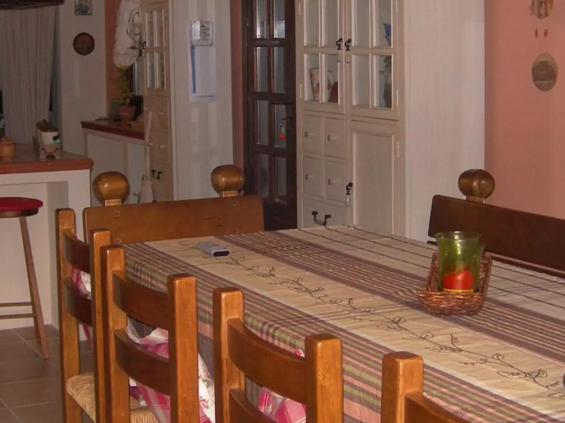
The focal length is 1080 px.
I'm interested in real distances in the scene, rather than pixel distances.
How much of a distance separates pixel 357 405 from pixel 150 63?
5.11 m

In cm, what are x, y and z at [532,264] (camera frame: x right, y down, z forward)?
(84, 18, 365)

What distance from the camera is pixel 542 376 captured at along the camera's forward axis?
76.6 inches

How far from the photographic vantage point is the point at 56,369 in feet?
15.6

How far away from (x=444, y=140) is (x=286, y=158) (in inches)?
74.5

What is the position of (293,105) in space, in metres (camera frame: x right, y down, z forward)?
(0.06, -0.61, 6.16)

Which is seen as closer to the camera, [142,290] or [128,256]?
[142,290]

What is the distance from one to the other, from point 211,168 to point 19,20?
2.81 metres

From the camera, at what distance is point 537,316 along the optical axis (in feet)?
7.81

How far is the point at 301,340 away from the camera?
2.19 meters

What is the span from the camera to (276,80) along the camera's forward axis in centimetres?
632

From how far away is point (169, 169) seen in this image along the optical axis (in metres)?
6.61

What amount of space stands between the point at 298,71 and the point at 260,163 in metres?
1.47

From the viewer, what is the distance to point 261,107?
6.52 m

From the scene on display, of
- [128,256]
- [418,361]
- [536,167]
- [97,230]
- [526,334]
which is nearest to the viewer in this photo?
[418,361]

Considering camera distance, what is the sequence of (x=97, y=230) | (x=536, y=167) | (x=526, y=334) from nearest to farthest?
(x=526, y=334) < (x=97, y=230) < (x=536, y=167)

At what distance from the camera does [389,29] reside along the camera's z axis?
14.8 ft

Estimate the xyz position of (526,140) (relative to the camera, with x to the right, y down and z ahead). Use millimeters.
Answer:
(1006, -296, 4438)

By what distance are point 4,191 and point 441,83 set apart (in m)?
2.24

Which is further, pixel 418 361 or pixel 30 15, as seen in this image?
pixel 30 15

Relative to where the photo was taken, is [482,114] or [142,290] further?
[482,114]

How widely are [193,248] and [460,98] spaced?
5.80 feet

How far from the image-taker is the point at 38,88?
8.68m
